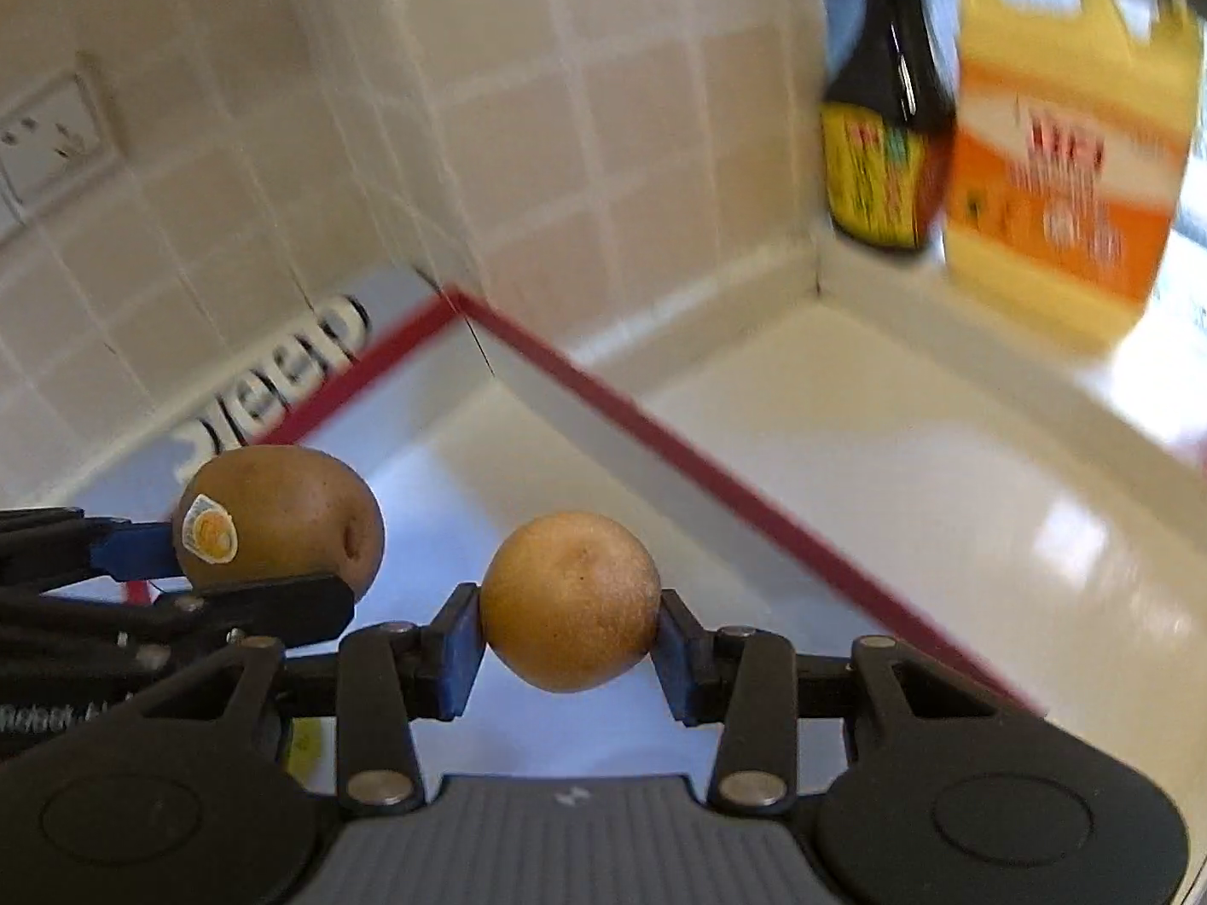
> To push the kiwi at 281,514 off the farther of the photo's left and right edges, which side of it do I poke, left or right?
left
> If the robot turns its camera a little to the right, does the kiwi at 281,514 move toward the middle of the view?
no
